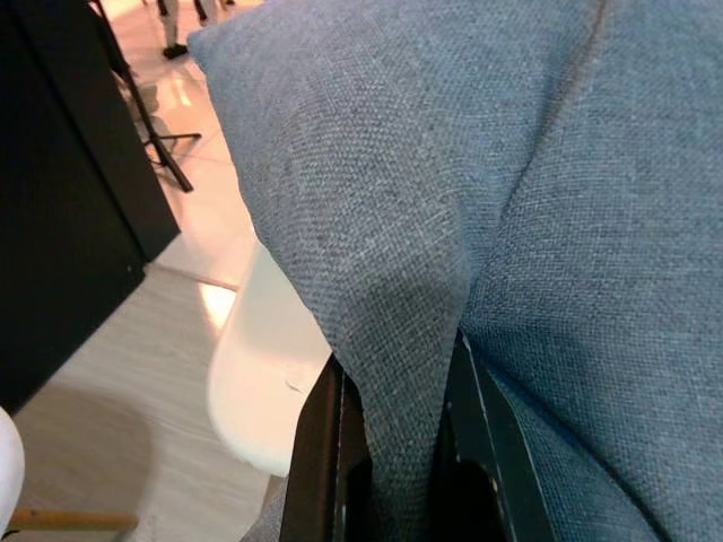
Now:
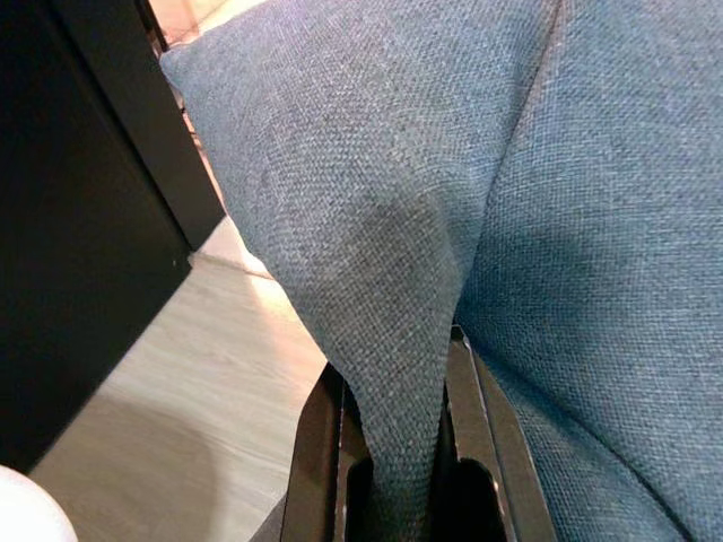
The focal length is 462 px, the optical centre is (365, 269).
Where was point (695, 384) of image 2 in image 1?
[691, 405]
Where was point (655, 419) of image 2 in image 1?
[651, 436]
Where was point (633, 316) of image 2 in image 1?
[635, 335]
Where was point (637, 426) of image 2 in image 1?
[633, 441]
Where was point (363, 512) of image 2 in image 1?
on the gripper
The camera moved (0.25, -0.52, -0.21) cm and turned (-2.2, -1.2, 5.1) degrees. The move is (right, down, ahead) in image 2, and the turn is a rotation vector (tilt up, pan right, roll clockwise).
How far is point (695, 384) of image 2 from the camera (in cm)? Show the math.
In image 1: (691, 405)
Lens distortion: small
Without the rotation = (691, 405) rotated by (2.2, 1.2, -5.1) degrees = (713, 358)
Shift in y = 358 - 384 = -26 px
Pixels from centre = 358 - 269 = 89 px
Depth = (focal length × move down - pixels from centre × move ahead) / shift = (462 × (-0.52) - 89 × (-0.21)) / (-26) = (-240.24 - (-18.69)) / (-26) = -221.55 / (-26) = 8.5 cm
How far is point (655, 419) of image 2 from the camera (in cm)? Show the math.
In image 1: (651, 436)
Lens distortion: small
Without the rotation = (651, 436) rotated by (2.2, 1.2, -5.1) degrees = (674, 392)
Shift in y = 392 - 419 = -27 px
Pixels from centre = 392 - 269 = 123 px
Depth = (focal length × move down - pixels from centre × move ahead) / shift = (462 × (-0.52) - 123 × (-0.21)) / (-27) = (-240.24 - (-25.83)) / (-27) = -214.41 / (-27) = 7.9 cm
